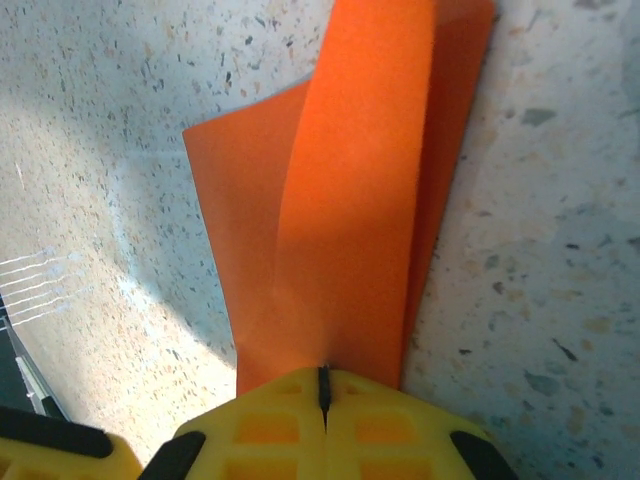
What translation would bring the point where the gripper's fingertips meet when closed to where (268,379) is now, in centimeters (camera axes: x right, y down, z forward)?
(-1.6, 0.4, 1.8)

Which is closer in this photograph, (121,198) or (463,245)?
(463,245)

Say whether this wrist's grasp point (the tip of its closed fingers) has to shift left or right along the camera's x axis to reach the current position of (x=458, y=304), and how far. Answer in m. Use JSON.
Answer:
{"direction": "right", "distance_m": 0.021}

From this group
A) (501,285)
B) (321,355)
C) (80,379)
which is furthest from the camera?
(80,379)

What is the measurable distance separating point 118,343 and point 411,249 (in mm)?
200

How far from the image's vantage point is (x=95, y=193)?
0.552 feet

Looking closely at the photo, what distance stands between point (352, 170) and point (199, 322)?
0.295ft

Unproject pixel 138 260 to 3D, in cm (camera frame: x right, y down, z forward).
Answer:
(-7.3, 0.7, 15.6)

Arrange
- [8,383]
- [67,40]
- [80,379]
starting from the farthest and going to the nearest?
[8,383] > [80,379] > [67,40]

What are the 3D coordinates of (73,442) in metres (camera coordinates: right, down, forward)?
(-0.056, 0.045, 0.087)

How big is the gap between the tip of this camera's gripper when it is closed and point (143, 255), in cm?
9.6

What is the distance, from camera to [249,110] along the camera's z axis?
0.277ft

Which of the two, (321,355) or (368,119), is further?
(321,355)

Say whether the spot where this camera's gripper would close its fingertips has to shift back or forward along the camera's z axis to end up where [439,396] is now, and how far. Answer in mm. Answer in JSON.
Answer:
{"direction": "back", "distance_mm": 20}

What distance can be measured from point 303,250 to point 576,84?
0.055m

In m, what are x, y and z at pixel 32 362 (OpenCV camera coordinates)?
(-0.409, 0.168, 0.548)

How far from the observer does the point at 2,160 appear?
0.282 metres

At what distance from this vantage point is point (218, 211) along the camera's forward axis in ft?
0.341

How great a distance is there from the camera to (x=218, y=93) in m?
0.092

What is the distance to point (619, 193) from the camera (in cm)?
4.6

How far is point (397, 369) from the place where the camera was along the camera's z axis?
7.7 cm

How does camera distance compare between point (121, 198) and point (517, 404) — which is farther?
point (121, 198)

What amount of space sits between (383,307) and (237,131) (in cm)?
5.1

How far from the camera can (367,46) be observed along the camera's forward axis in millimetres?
60

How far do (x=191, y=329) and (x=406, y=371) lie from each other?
0.090 m

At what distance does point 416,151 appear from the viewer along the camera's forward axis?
0.060 metres
